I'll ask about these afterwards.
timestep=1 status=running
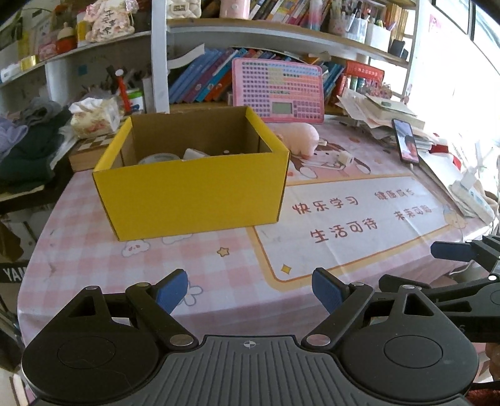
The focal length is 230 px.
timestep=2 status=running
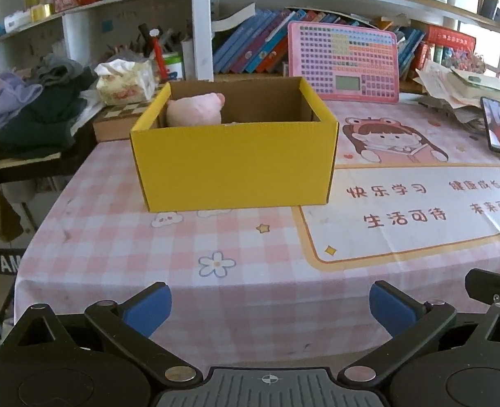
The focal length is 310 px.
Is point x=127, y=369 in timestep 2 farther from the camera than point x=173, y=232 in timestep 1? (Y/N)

N

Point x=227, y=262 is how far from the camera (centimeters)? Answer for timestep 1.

28.9 centimeters

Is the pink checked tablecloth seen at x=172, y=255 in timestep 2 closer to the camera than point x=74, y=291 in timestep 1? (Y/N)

N

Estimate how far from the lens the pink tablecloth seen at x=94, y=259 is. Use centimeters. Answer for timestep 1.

26.8 centimeters

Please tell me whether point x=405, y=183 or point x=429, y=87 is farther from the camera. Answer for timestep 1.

point x=429, y=87

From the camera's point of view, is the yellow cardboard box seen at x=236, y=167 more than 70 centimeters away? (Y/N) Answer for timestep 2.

N

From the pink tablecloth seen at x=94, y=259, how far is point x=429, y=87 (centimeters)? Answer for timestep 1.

182.4 centimeters

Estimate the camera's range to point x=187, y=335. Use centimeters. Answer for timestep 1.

6.2 centimeters

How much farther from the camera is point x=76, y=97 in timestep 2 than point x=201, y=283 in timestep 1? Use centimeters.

33.2 centimeters

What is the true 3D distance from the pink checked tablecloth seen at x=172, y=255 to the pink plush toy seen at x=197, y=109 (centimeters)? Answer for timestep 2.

20.2 centimeters

